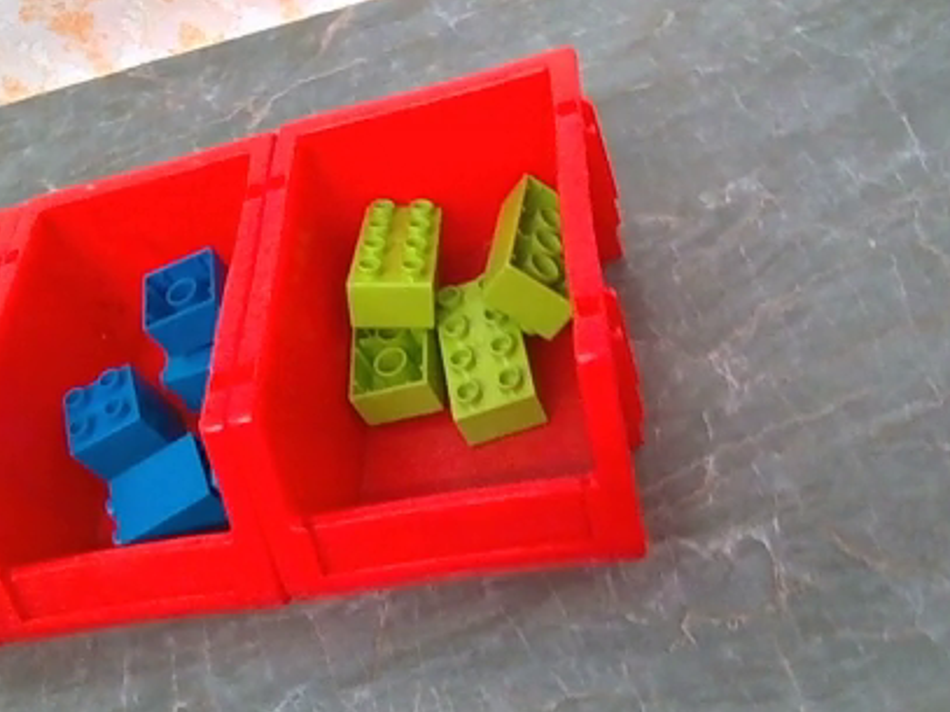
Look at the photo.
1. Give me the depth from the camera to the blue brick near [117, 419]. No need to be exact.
Its depth is about 353 mm.
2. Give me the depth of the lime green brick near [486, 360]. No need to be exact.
Its depth is about 339 mm.
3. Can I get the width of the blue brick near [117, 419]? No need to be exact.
Looks like 40 mm.
